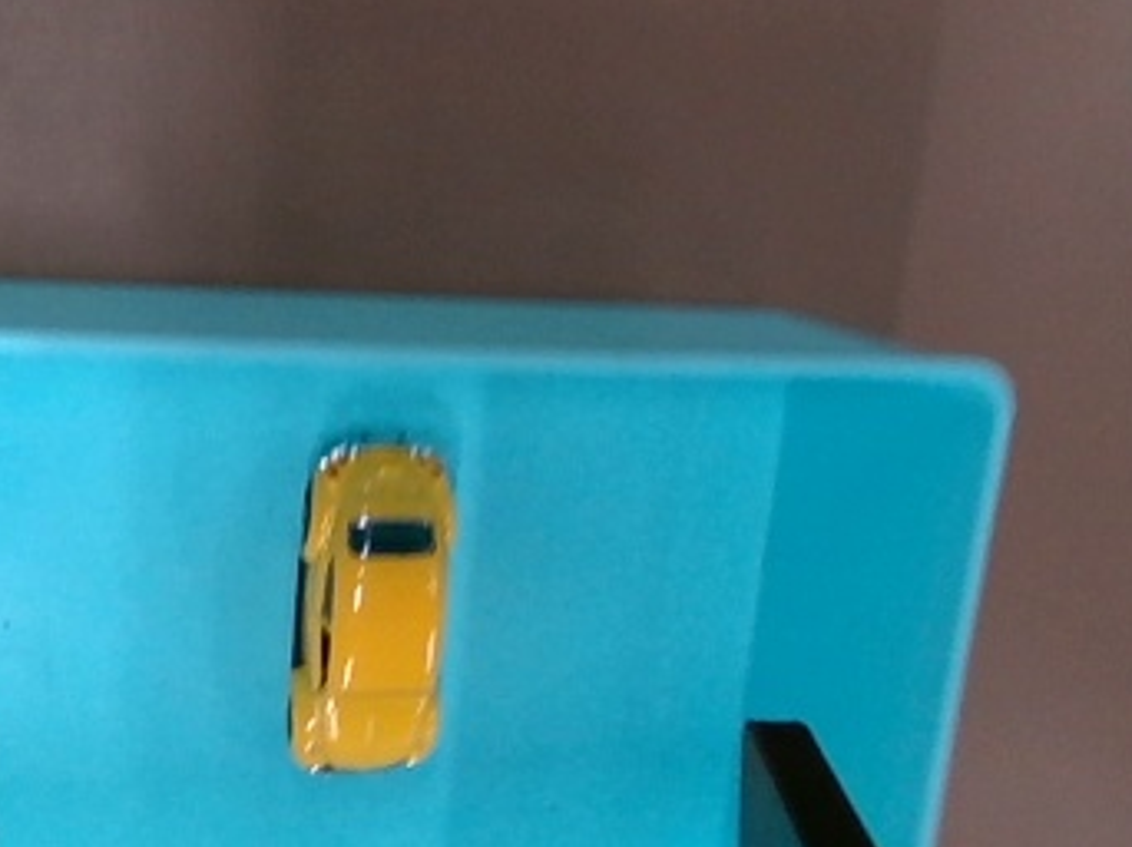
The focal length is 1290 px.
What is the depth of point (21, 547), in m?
0.377
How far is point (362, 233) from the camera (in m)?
0.387
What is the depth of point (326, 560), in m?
0.374
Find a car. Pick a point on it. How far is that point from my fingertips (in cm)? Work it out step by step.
Where the fingertips would meet: at (366, 743), depth ~ 16.4 cm
Car: at (375, 603), depth ~ 36.9 cm
Forward = object depth - fingertip depth = 36.9 - 16.4 = 20.5 cm
Right of the fingertips ~ -1.0 cm
Down from the fingertips ~ 3.7 cm
Distance = sqrt(forward**2 + right**2 + down**2) = sqrt(20.5**2 + (-1.0)**2 + 3.7**2) = 20.9 cm
